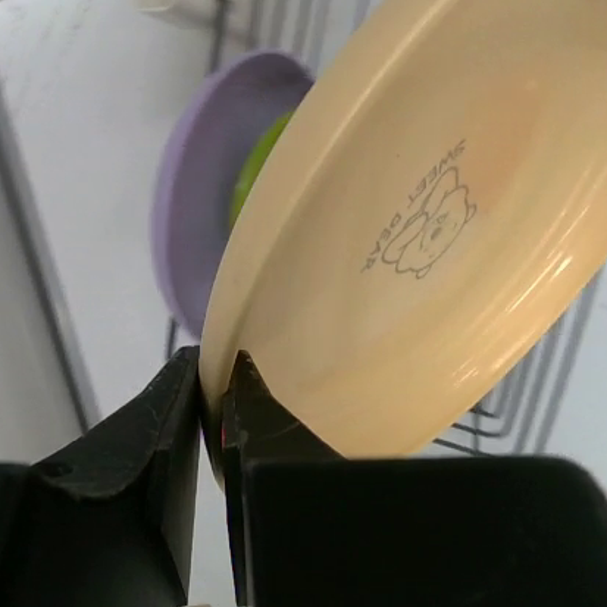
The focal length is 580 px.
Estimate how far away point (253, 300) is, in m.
0.11
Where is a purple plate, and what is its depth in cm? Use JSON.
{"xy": [240, 100], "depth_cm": 35.0}
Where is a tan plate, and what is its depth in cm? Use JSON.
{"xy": [456, 177], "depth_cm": 16.9}
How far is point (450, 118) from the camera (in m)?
0.15
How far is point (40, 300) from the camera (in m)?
0.70
